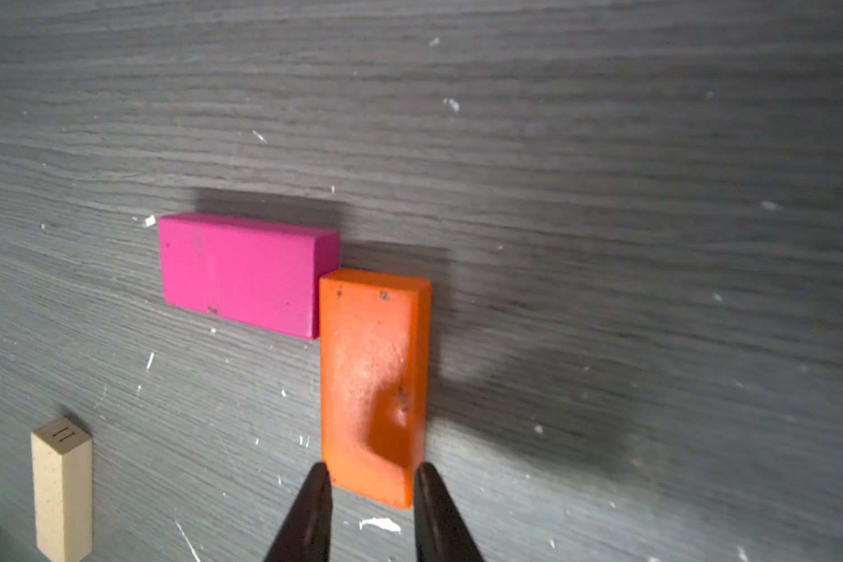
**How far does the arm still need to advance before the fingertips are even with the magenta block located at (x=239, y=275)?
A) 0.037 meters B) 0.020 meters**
A

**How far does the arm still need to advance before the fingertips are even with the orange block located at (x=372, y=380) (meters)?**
0.014 meters.

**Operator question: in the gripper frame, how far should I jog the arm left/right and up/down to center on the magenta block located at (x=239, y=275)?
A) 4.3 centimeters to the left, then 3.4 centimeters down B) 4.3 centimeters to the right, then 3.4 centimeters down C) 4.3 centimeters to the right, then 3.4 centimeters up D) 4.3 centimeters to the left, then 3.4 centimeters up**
D

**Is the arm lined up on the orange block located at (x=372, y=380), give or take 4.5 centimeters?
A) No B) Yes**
B

